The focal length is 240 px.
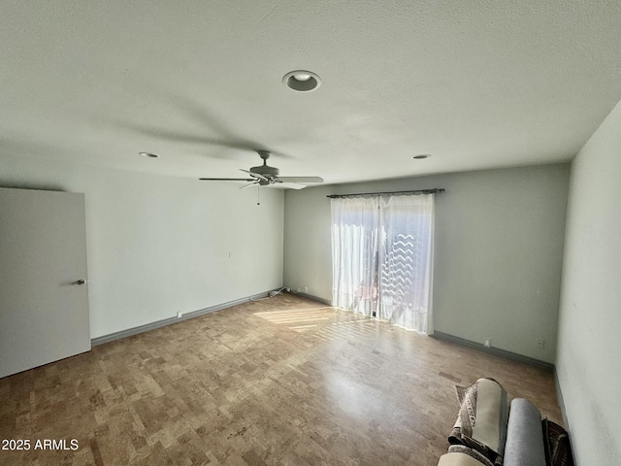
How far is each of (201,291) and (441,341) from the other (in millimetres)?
3915

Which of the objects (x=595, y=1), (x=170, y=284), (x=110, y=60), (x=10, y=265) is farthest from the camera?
(x=170, y=284)

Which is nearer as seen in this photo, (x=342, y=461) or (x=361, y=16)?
(x=361, y=16)

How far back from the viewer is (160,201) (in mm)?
3732

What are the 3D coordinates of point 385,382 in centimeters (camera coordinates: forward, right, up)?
(258, 80, -159)

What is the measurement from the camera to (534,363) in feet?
9.37

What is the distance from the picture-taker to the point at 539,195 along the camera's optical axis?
2.80 metres

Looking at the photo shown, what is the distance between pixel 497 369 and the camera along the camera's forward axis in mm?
2816

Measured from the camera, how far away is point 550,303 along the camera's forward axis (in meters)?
2.77

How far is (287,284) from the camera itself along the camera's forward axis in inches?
224

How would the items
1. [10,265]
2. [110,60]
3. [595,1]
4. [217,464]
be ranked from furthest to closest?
[10,265] → [217,464] → [110,60] → [595,1]

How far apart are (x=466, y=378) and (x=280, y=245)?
4.05 metres

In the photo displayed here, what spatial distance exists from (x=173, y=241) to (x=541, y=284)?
16.5 feet

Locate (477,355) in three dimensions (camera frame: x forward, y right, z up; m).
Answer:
(3.10, 2.13, -1.56)

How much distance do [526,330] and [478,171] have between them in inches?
79.7

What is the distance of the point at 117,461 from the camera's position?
66.6 inches

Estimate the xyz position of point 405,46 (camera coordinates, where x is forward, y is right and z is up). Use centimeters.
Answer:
(93, 36, 72)

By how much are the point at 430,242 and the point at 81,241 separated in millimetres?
4574

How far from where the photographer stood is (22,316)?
2658 mm

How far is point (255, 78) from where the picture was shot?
45.8 inches

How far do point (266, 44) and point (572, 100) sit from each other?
5.33 feet

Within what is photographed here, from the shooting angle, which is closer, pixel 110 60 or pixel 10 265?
pixel 110 60

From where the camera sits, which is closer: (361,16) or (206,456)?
(361,16)
